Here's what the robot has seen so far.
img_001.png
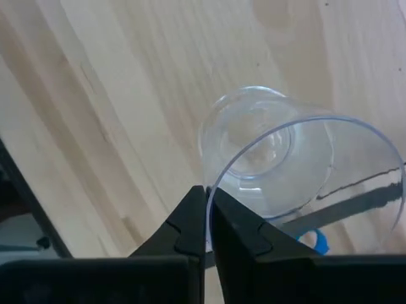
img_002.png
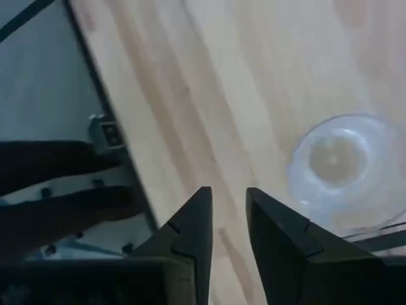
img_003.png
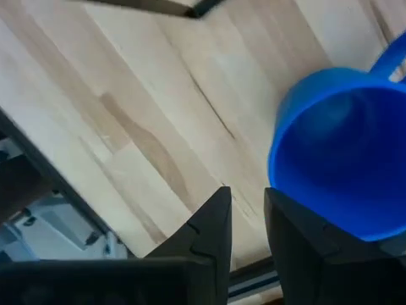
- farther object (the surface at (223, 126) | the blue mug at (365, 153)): the surface at (223, 126)
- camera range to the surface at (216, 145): 238 mm
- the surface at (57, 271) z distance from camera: 36 mm
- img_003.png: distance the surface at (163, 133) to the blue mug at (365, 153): 163 mm
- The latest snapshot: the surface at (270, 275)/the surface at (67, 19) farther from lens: the surface at (270, 275)
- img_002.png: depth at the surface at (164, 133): 450 mm
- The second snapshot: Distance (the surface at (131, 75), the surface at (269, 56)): 228 mm
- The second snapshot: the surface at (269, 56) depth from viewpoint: 385 mm
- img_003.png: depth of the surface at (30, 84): 265 mm
